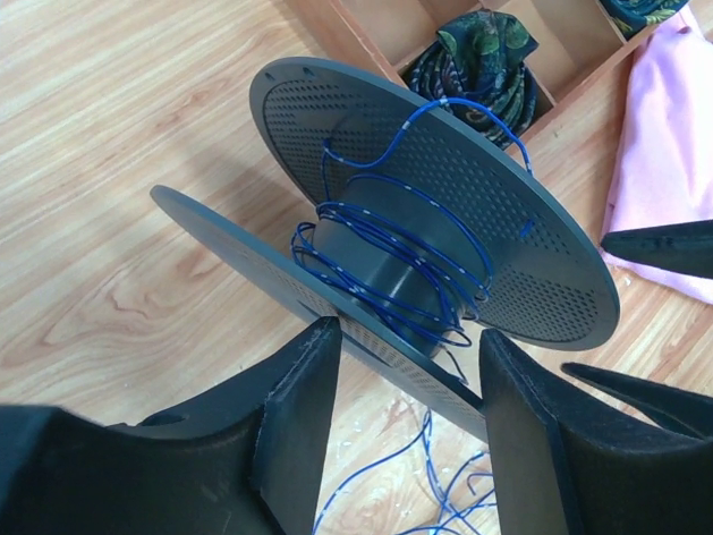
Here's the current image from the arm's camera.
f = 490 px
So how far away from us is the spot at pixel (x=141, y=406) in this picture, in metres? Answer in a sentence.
The distance from the camera to the spot at pixel (x=141, y=406) is 0.30 m.
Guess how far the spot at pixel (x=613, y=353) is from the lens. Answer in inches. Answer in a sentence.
The spot at pixel (x=613, y=353) appears at a camera distance of 15 in.
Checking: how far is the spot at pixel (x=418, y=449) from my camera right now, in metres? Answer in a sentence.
The spot at pixel (x=418, y=449) appears at a camera distance of 0.33 m.
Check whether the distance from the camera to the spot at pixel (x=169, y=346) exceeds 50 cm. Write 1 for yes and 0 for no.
0
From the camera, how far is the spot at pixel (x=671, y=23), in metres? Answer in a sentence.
Relative to the camera, the spot at pixel (x=671, y=23) sits at a depth of 0.37 m.
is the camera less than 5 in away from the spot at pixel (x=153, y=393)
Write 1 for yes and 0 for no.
0
